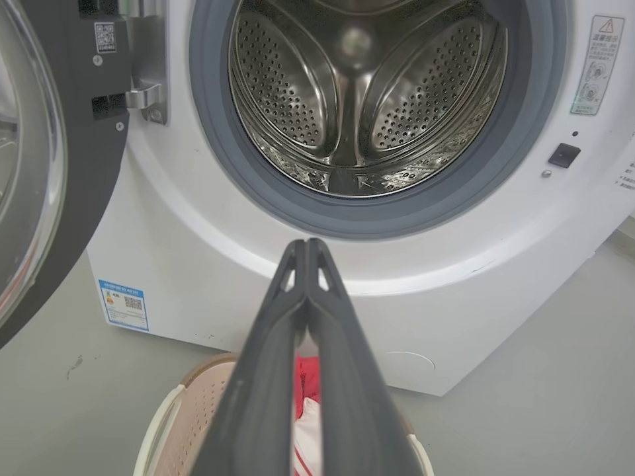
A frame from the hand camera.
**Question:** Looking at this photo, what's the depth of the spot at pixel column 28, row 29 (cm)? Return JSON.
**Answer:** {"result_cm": 13.3}

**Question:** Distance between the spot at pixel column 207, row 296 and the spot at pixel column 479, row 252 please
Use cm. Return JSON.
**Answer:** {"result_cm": 37.1}

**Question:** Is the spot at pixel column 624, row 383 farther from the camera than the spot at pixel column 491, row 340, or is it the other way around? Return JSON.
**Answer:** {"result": "spot at pixel column 624, row 383"}

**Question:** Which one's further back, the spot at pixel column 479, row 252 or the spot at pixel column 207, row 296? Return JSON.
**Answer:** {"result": "spot at pixel column 207, row 296"}

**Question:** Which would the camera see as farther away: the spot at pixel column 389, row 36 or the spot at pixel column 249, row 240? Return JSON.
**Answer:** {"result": "spot at pixel column 389, row 36"}

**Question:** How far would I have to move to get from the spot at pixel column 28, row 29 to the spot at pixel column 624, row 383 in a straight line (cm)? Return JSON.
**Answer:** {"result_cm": 114.5}

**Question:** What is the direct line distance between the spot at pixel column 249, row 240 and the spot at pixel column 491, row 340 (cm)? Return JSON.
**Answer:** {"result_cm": 37.6}

